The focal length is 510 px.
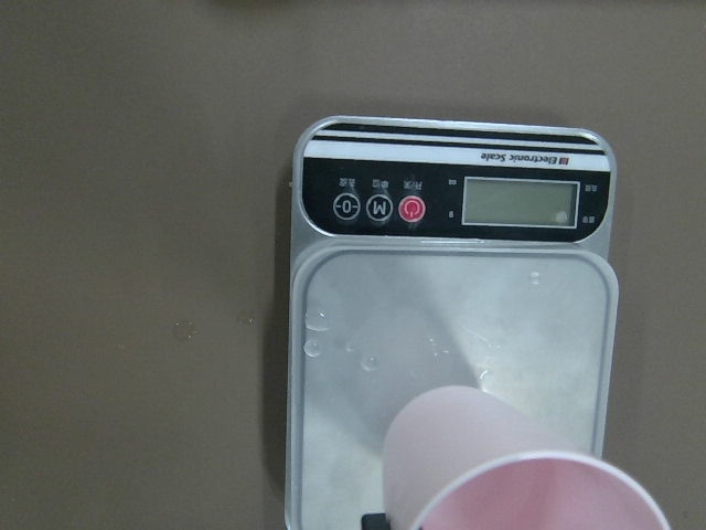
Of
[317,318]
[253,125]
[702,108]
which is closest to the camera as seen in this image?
[317,318]

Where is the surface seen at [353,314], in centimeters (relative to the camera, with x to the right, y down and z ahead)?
(0.0, 1.9, 21.4)

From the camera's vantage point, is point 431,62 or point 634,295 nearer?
point 431,62

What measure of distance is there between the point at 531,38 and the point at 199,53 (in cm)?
15.5

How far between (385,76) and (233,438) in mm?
191

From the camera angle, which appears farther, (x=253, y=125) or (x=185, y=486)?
(x=185, y=486)

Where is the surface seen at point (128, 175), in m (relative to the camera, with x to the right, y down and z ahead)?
(-0.103, -0.042, 0.234)

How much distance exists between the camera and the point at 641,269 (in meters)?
0.267

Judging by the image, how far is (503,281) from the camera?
0.720 feet

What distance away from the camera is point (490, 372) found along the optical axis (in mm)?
224

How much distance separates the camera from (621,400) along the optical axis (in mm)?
277

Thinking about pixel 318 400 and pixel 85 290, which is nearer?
pixel 318 400

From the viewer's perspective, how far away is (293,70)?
9.20 inches

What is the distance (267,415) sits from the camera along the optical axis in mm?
257

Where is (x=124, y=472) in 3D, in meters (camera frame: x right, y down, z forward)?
(-0.114, 0.101, 0.254)

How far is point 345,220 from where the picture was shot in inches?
8.81

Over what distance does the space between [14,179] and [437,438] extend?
214 millimetres

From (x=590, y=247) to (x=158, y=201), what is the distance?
20.2 centimetres

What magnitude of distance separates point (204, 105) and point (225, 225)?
0.180 ft

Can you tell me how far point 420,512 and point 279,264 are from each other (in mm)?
131

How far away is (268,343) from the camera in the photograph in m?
0.252

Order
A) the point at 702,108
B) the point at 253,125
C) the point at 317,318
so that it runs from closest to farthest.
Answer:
the point at 317,318 < the point at 253,125 < the point at 702,108

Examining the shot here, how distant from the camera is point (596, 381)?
0.760 feet
